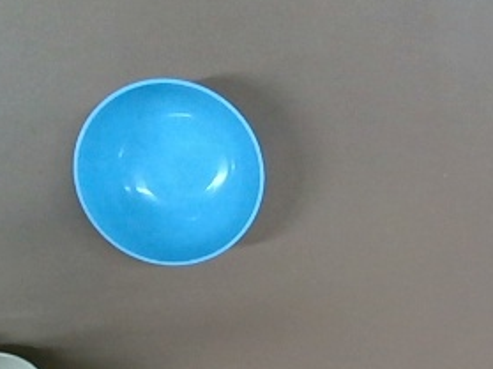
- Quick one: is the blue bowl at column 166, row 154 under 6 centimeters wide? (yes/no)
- No
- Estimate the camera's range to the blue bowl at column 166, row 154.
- 52.3 centimeters
